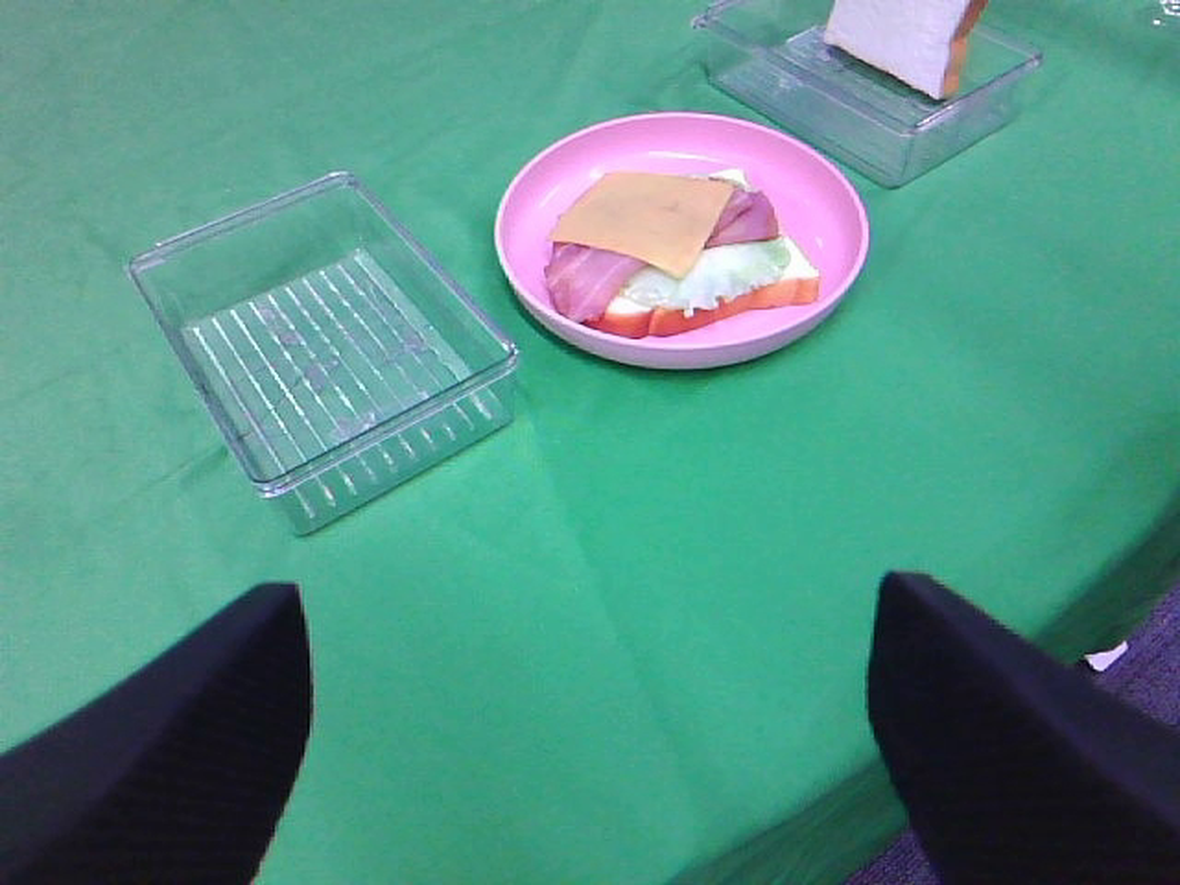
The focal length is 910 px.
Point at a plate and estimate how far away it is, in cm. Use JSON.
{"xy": [817, 201], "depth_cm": 54.0}
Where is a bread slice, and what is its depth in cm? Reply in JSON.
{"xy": [911, 37], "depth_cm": 62.6}
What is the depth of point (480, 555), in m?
0.413
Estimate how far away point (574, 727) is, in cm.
36.1
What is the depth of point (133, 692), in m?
0.088
